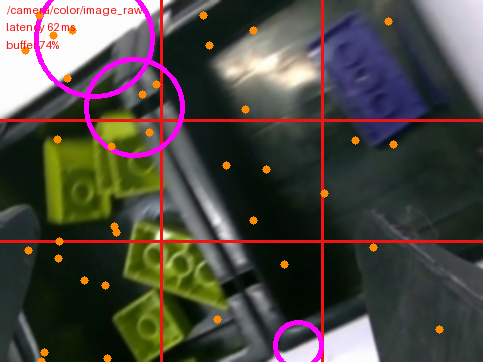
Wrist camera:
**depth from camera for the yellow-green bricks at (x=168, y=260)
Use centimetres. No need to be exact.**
31 cm

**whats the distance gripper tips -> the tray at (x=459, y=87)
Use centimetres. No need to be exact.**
12 cm

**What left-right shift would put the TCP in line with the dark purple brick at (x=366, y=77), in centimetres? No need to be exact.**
8 cm right

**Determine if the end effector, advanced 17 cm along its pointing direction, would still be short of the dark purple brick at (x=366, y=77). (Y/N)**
N

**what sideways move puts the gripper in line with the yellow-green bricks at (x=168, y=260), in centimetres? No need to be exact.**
2 cm left

